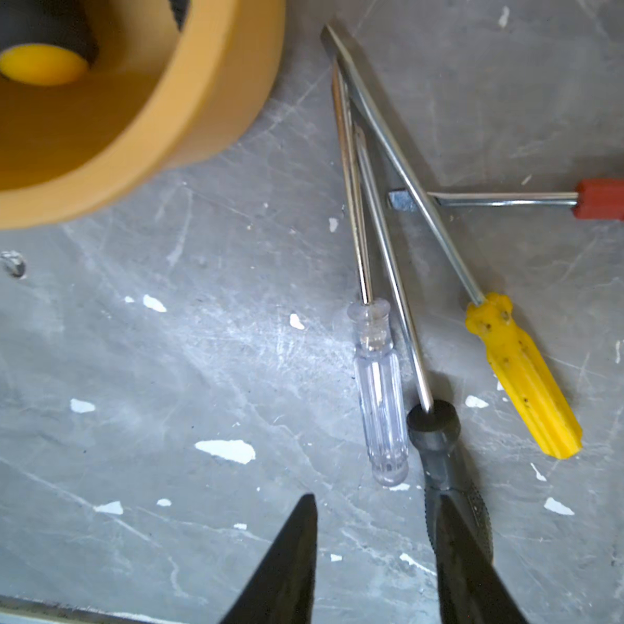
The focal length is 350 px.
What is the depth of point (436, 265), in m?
0.129
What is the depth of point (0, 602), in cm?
19.5
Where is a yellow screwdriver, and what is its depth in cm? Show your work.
Pixel: (523, 373)
Edges: (325, 27), (569, 456)
Apparent size = √((569 - 325)² + (456 - 27)²) = 494 px
Real size ≈ 16.2 cm
Distance from the camera = focal length × real size / apparent size = 350 × 16.2 / 494 = 11.5 cm
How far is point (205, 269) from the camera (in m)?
0.130
